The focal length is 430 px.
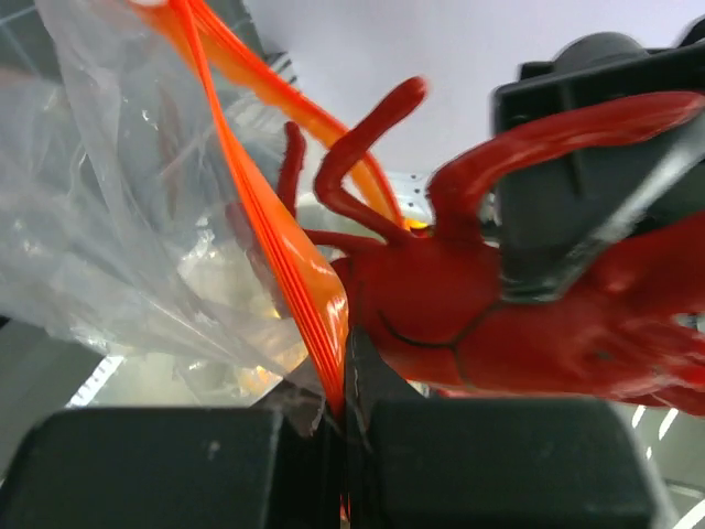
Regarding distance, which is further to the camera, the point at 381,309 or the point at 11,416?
the point at 11,416

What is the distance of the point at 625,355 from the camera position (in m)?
0.135

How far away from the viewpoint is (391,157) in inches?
34.21

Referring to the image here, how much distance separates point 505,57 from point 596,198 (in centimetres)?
63.0

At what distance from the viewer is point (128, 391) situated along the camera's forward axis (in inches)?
20.13

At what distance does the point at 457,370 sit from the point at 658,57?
0.122m

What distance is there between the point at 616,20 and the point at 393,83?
32.9 centimetres

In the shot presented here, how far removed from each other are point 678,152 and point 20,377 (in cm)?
51.1

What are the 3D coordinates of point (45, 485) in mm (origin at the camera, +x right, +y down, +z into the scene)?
(-24, 17, 34)

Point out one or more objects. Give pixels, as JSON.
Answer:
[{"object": "zipper", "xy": [302, 285]}]

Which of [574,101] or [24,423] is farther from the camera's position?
[24,423]

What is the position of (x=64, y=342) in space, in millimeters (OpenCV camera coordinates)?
(-295, 77, 437)

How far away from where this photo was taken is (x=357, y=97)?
0.783m

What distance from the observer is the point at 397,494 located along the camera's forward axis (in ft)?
0.112

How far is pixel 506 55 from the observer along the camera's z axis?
64.8 centimetres

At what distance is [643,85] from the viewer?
0.463ft

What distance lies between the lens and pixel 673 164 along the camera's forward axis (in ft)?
0.395

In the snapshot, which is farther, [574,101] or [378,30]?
[378,30]
